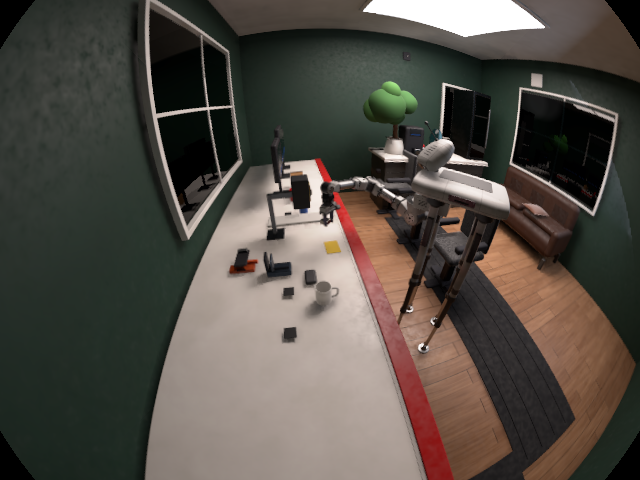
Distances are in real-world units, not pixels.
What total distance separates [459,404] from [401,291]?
1.22 m

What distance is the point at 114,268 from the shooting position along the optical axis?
1.985 ft

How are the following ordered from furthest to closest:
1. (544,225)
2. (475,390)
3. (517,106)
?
(517,106) → (544,225) → (475,390)

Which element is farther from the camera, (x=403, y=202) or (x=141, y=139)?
(x=403, y=202)

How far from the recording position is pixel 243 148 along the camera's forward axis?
2.98 m

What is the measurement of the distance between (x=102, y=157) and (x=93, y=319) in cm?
59.4

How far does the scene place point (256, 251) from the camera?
1434 mm

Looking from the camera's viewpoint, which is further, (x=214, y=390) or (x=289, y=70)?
(x=289, y=70)

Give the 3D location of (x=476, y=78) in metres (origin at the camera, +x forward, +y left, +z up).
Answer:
(2.912, -3.166, 3.268)

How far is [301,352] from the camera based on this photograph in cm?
84.4

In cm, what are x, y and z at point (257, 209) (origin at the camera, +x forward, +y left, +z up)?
(195.3, 56.2, 27.4)

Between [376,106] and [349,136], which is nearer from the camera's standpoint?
[376,106]

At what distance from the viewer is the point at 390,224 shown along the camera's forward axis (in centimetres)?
309.2

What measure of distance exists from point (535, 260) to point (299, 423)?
360.8 cm

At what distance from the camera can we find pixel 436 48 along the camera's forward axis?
2619mm

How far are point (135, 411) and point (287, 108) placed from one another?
3.88 meters

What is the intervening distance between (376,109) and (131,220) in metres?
2.76

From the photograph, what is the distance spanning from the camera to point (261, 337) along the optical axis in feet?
2.97

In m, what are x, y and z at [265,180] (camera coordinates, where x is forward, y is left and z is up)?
(2.612, 0.663, 0.724)

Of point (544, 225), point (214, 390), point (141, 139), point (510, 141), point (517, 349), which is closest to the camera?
point (214, 390)

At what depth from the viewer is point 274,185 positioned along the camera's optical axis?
2439mm

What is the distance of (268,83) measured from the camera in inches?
113.34

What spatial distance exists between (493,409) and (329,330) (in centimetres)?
151.2
